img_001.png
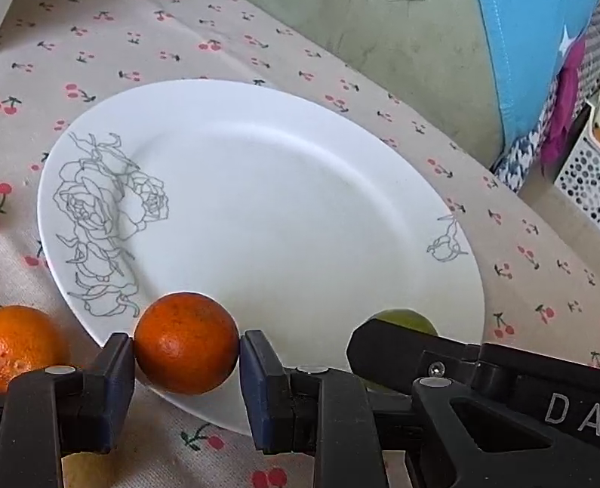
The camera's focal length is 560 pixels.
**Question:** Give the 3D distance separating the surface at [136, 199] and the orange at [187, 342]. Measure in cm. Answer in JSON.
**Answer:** {"answer_cm": 10.5}

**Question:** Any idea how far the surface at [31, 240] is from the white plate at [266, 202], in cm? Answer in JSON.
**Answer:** {"answer_cm": 10.9}

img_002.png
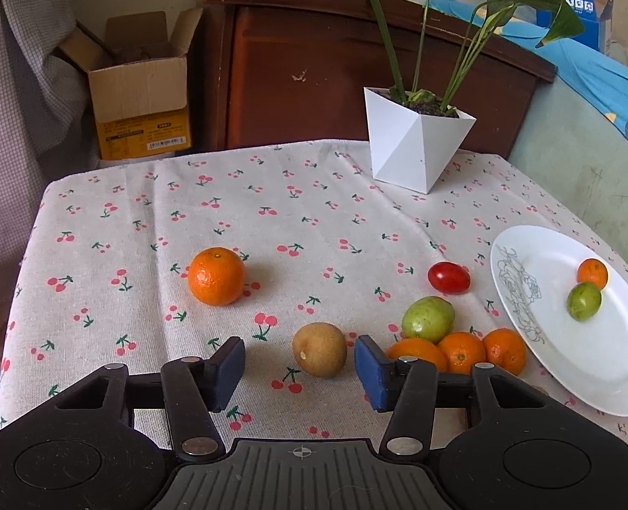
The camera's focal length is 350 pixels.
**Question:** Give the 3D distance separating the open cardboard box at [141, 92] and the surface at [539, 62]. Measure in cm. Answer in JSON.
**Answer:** {"answer_cm": 52.5}

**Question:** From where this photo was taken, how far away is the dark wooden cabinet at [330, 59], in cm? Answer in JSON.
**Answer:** {"answer_cm": 29.7}

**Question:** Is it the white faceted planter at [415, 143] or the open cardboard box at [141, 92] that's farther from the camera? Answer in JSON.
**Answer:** {"answer": "open cardboard box"}

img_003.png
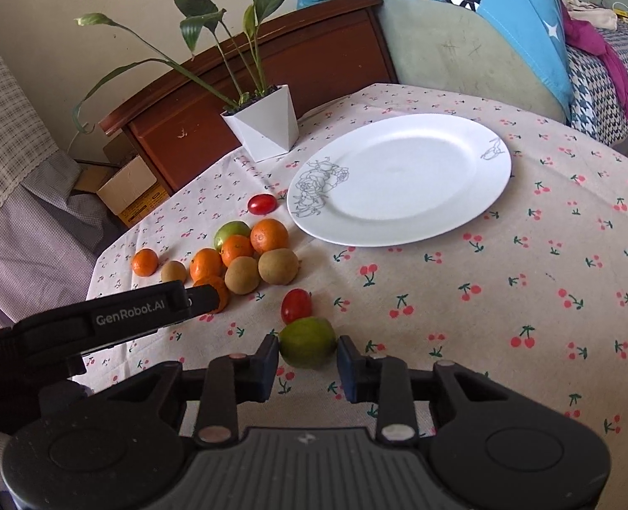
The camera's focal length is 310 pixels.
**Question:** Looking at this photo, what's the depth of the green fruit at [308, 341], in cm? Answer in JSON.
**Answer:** {"answer_cm": 13.9}

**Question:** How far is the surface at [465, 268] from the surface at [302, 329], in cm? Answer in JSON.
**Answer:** {"answer_cm": 11.1}

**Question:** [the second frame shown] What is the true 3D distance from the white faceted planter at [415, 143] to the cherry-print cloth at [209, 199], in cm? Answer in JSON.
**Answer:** {"answer_cm": 18.2}

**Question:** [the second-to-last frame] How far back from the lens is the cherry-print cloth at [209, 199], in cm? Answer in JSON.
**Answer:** {"answer_cm": 26.2}

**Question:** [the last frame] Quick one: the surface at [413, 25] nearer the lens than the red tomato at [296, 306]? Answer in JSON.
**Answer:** {"answer": false}

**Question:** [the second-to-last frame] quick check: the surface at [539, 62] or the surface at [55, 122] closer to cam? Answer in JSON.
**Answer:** {"answer": "surface at [55, 122]"}

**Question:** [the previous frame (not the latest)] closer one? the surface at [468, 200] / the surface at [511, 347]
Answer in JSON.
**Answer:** {"answer": "surface at [511, 347]"}

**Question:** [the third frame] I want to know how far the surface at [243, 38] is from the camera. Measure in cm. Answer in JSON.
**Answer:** {"answer_cm": 35.9}

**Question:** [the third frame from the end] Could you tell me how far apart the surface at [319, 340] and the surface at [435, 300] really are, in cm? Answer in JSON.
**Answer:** {"answer_cm": 6.5}

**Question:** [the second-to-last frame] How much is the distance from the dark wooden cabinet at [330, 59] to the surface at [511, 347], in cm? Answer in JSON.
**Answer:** {"answer_cm": 28.6}

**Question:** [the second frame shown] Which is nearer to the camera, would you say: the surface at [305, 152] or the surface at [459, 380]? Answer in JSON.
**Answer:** {"answer": "surface at [459, 380]"}

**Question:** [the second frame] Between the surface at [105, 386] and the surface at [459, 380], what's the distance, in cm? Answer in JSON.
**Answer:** {"answer_cm": 10.0}

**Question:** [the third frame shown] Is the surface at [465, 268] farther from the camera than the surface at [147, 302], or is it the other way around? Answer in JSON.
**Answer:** {"answer": "surface at [465, 268]"}

